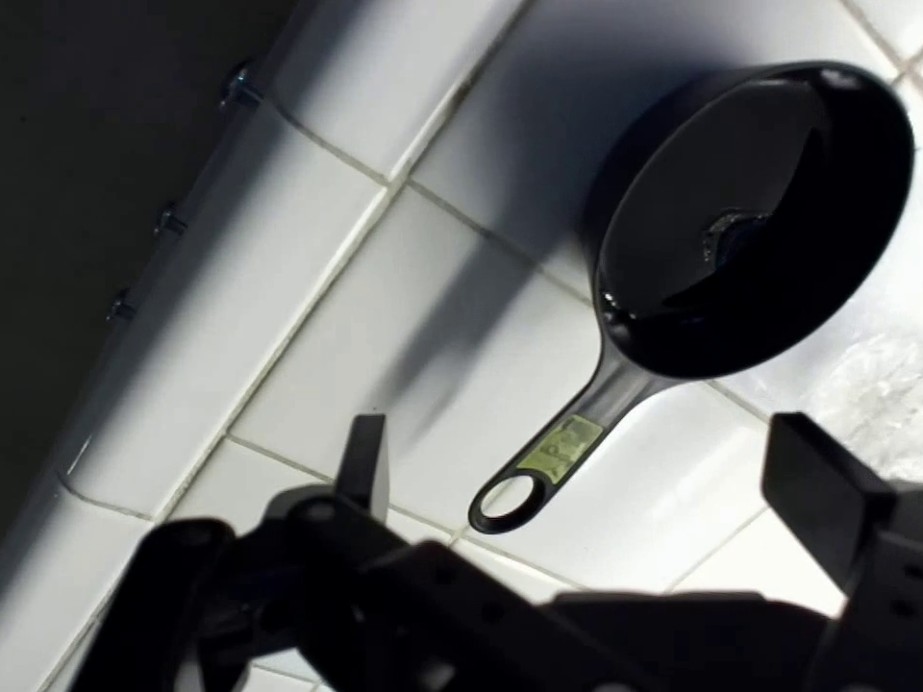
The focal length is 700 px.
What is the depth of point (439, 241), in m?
0.220
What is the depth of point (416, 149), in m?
0.202
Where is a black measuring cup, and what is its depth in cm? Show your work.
Location: (843, 230)
Opposite edges: (598, 180), (727, 375)
Size in the image = √((727 - 598)² + (375 - 180)²) = 234 px
Real size ≈ 6.8 cm
Distance from the camera = focal length · real size / size in the image = 700 · 6.8 / 234 = 20.3 cm
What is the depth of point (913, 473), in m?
0.310
